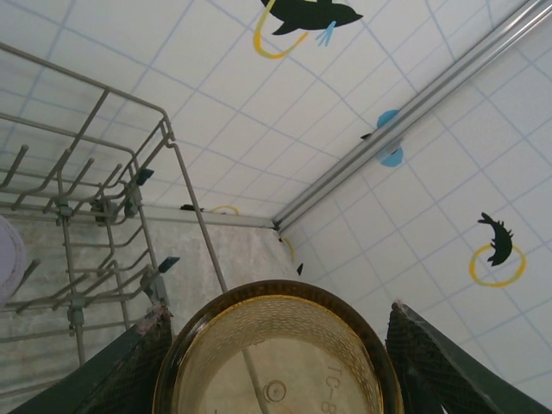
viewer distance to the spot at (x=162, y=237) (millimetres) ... 478
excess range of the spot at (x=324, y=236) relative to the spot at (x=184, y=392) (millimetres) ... 637
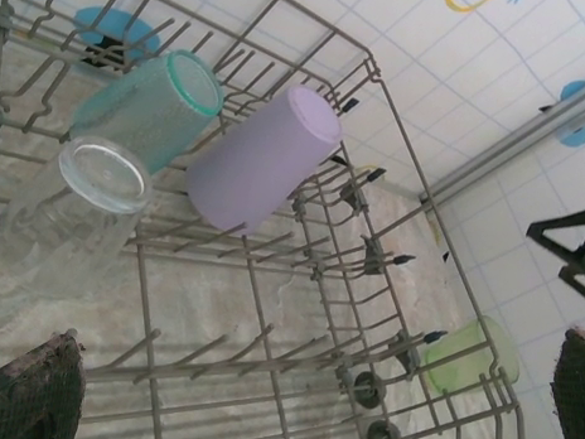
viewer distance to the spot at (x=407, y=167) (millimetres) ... 857
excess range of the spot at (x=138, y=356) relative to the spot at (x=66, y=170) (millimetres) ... 109
